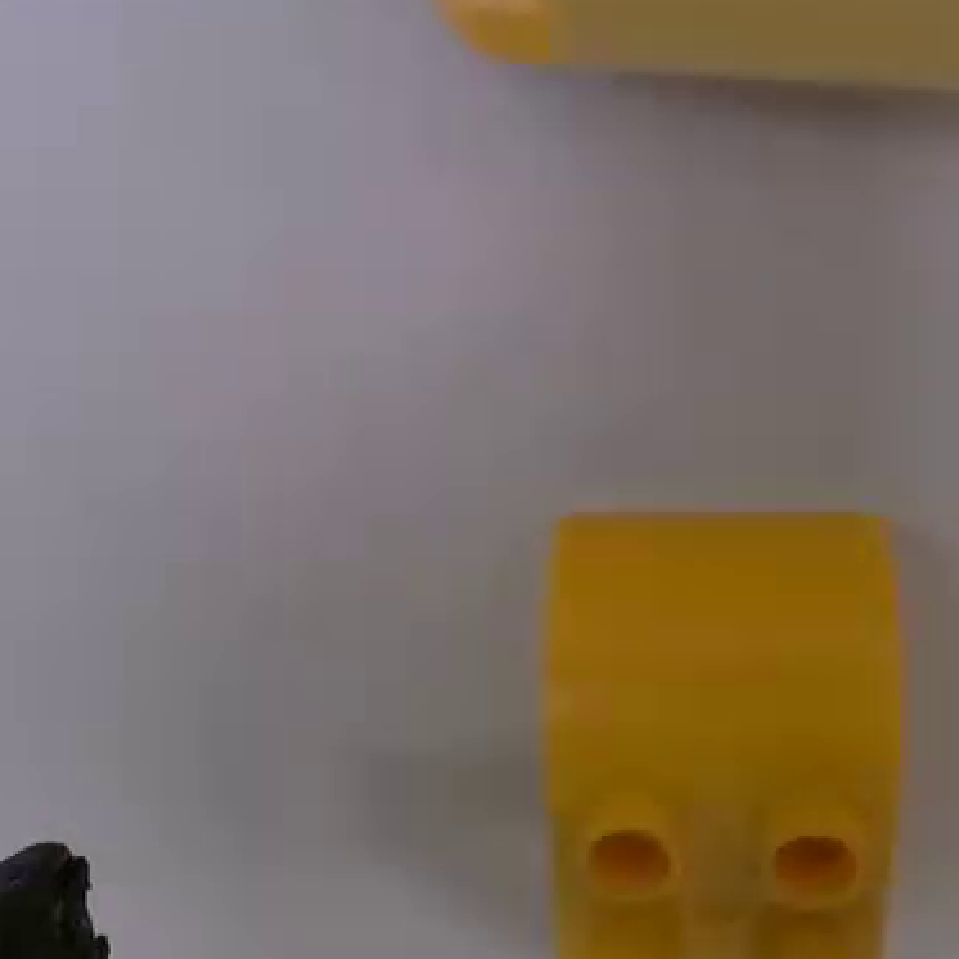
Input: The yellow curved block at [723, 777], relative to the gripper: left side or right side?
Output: Relative to the gripper, the yellow curved block at [723, 777] is on the right.
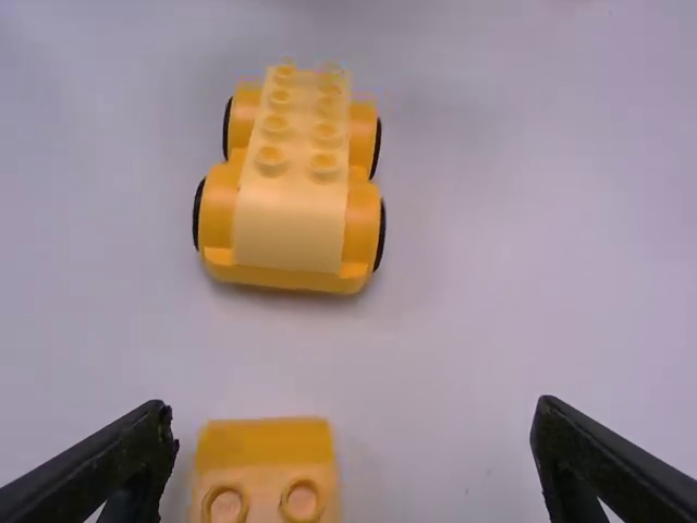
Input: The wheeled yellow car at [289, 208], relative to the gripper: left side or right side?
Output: Relative to the gripper, the wheeled yellow car at [289, 208] is on the left.
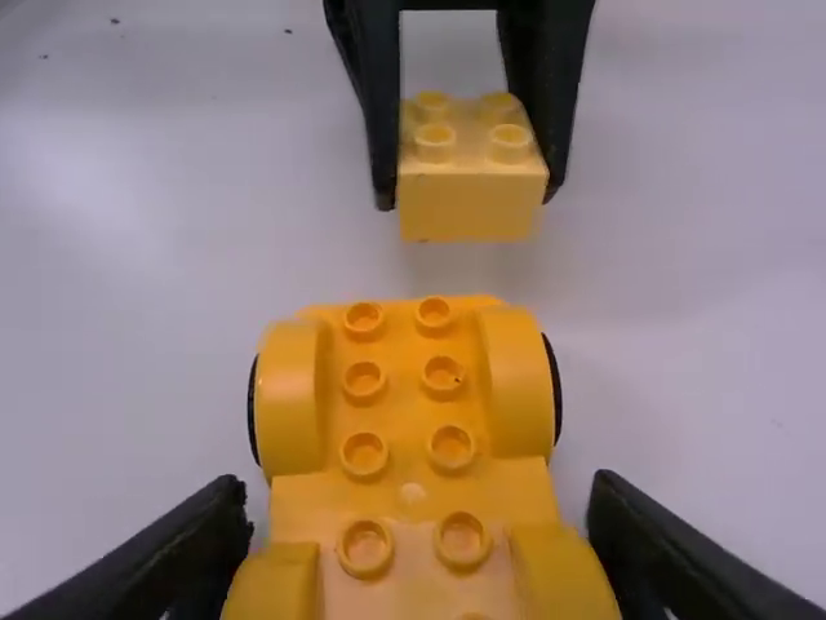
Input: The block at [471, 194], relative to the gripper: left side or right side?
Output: Relative to the gripper, the block at [471, 194] is on the right.
